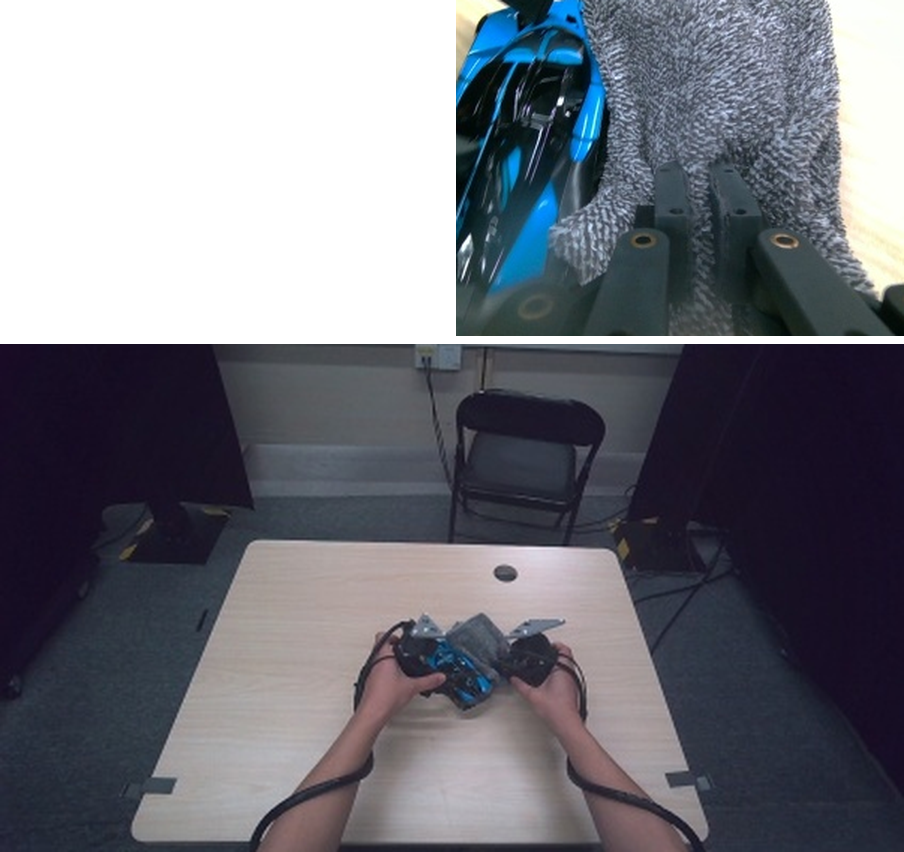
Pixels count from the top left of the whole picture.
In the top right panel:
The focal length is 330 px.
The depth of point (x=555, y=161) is 103 millimeters.
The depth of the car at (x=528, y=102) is 108 millimeters.
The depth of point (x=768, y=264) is 64 millimeters.
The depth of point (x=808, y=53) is 104 millimeters.
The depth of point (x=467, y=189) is 96 millimeters.
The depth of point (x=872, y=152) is 137 millimeters.
